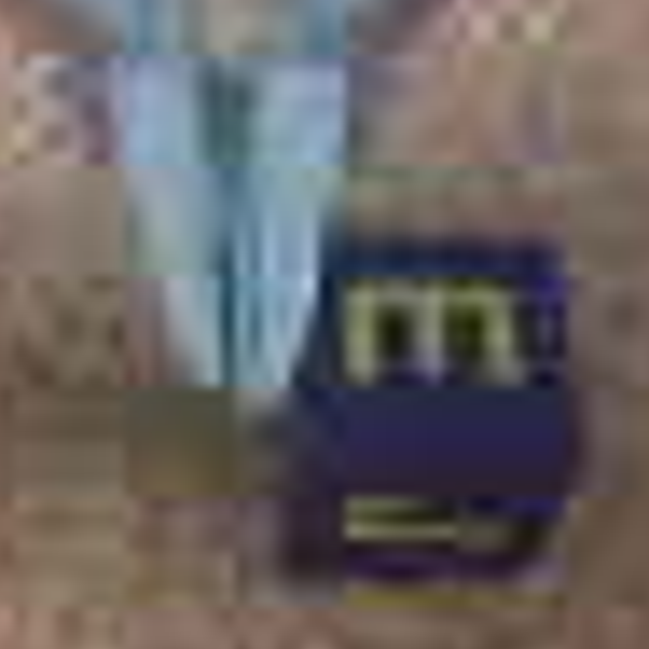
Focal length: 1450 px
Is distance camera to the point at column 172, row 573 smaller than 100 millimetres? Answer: No.
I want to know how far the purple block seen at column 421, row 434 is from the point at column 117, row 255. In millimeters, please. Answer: Roughly 78 millimetres.
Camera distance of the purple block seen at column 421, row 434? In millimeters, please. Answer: Roughly 172 millimetres.
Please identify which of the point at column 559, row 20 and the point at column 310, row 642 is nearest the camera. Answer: The point at column 310, row 642.
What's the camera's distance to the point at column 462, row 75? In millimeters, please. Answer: Roughly 254 millimetres.
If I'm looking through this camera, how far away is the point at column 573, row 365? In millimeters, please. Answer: Roughly 177 millimetres.
